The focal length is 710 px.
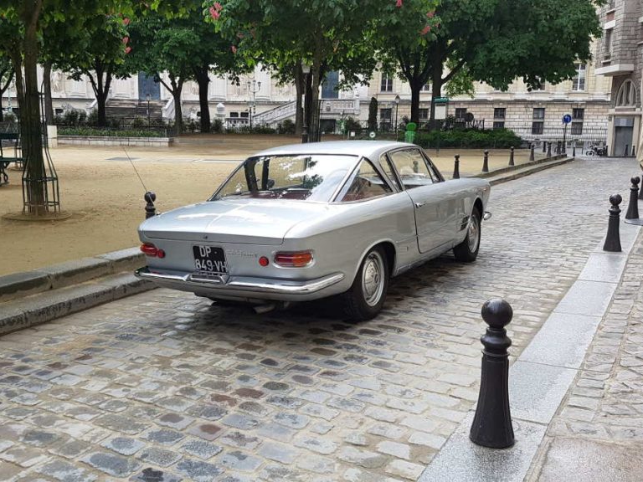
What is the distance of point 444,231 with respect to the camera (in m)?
7.64

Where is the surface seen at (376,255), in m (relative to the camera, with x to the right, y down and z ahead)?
(0.48, 0.13, 6.28)

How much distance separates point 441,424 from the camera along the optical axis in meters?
4.23

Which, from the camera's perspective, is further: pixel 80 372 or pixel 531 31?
pixel 531 31

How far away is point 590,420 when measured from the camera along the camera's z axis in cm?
425

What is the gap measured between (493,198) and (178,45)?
26740 mm

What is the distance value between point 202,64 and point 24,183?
1237 inches

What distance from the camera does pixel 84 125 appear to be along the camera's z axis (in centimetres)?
4563

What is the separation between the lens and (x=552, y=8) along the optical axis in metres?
35.2

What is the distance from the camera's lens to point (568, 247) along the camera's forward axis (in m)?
10.2

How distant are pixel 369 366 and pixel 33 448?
238 centimetres

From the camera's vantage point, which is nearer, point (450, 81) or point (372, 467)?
point (372, 467)

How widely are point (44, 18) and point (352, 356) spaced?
9.74m

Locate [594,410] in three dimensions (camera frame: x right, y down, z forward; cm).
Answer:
(165, 103, 439)

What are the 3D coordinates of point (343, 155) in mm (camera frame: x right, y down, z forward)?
(208, -814, 6735)

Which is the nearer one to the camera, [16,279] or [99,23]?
[16,279]

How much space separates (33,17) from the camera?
10517 mm

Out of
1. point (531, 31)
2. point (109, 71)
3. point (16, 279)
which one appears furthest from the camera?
point (109, 71)

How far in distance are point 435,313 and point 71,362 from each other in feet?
10.7

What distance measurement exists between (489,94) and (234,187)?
64.8 meters

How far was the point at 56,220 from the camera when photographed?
10844 millimetres

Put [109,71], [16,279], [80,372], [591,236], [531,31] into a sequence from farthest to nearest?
[109,71] > [531,31] > [591,236] > [16,279] > [80,372]

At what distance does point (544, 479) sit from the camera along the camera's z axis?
11.6ft
